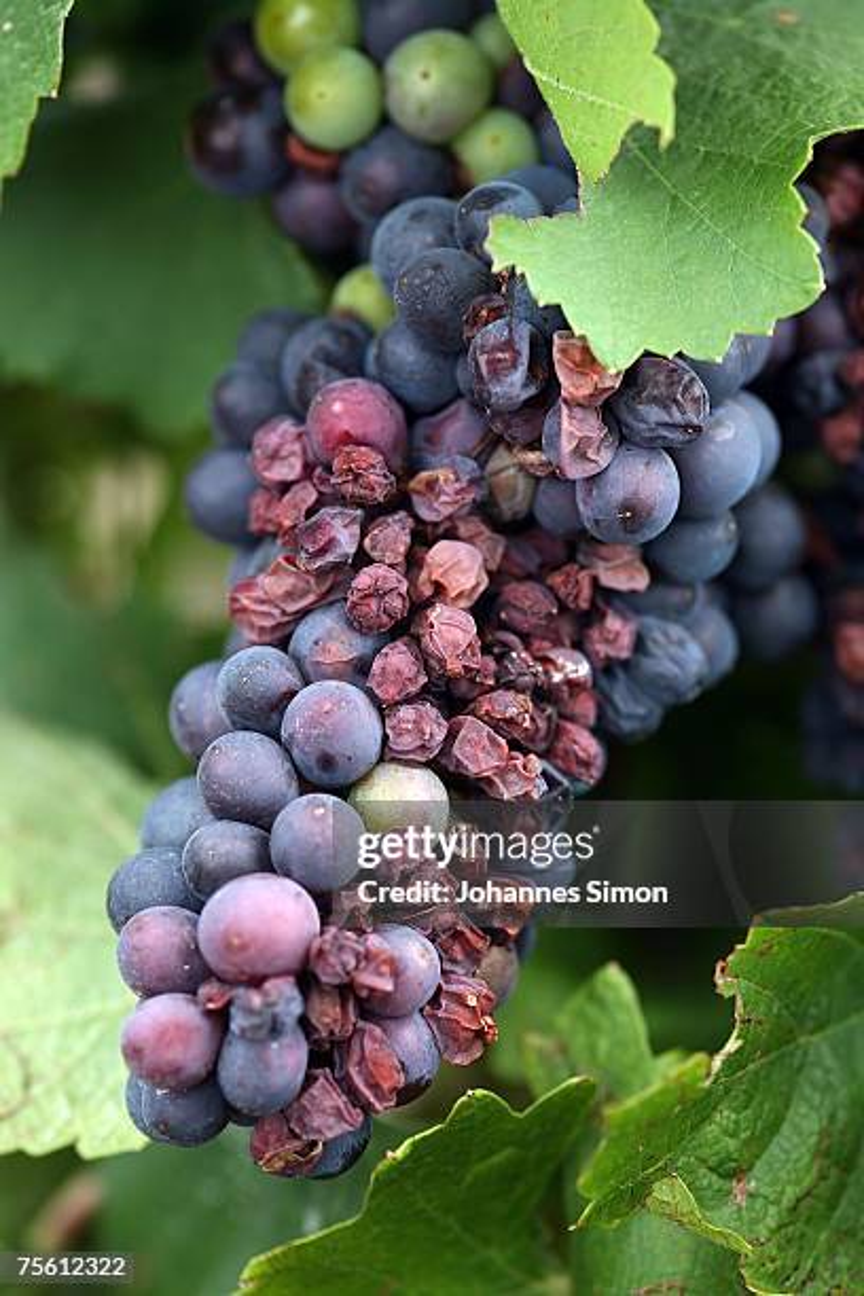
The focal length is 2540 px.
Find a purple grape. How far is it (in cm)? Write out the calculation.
Location: (257, 928)
Endpoints: (202, 949), (314, 905)
Apparent span = √((314 − 202)² + (949 − 905)²) = 120 px
True span ≈ 1.4 cm
Distance = focal length × true span / apparent span = 2540 × 1.4 / 120 = 29.6 cm
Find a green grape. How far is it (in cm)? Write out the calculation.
Location: (437, 85)
Endpoints: (409, 134), (462, 37)
Apparent span = √((462 − 409)² + (134 − 37)²) = 111 px
True span ≈ 1.6 cm
Distance = focal length × true span / apparent span = 2540 × 1.6 / 111 = 36.6 cm
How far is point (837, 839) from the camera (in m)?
0.39
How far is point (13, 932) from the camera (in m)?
0.39
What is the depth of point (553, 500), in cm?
33.2
